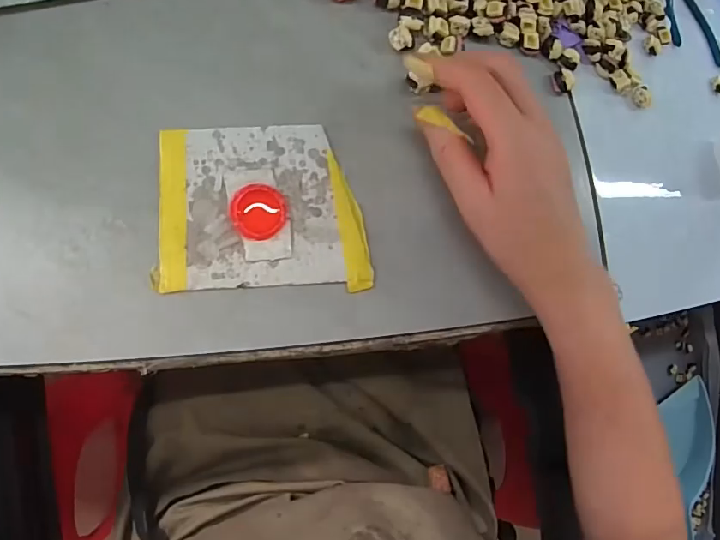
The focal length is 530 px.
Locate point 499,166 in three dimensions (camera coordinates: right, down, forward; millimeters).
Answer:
(73, -51, 259)

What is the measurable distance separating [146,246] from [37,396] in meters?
0.341

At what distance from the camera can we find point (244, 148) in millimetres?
282

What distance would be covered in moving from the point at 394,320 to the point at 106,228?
0.550 ft

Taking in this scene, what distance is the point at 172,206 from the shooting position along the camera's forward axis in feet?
0.881

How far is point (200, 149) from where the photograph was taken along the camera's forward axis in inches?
10.86

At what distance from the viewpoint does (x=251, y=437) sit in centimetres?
39.6

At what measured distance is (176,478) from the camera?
0.378 meters

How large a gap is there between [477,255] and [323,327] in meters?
0.103

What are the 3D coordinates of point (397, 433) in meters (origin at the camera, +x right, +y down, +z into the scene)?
(0.036, 0.132, 0.421)

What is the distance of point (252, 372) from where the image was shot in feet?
1.383

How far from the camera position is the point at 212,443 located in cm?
38.7

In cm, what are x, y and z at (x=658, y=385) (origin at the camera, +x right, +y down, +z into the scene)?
(48.5, 16.7, 71.7)

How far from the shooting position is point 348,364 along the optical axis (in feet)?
1.370

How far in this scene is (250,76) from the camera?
11.35 inches

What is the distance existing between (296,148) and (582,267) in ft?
0.553
